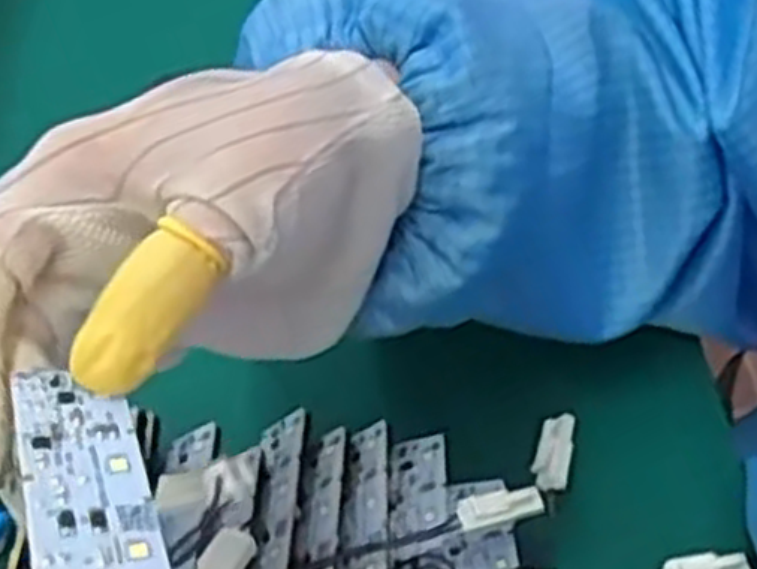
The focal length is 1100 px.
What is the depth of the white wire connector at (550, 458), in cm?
37.4
